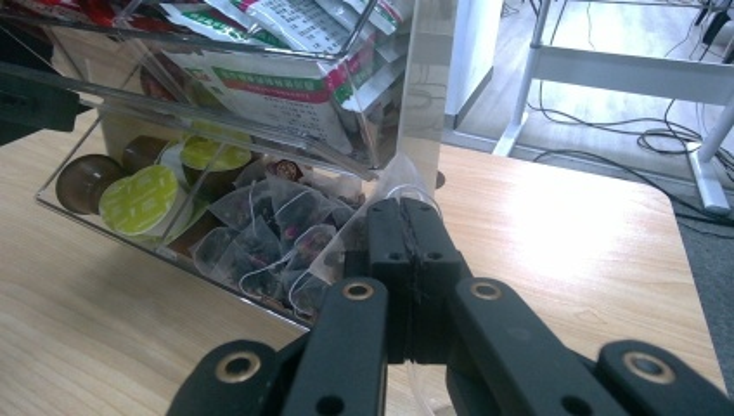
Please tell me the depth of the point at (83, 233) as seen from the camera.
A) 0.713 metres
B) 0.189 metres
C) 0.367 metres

C)

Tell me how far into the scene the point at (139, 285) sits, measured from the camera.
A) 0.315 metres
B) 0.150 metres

A)

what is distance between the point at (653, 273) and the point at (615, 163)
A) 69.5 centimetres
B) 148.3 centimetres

B)

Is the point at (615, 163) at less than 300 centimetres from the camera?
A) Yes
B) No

A)

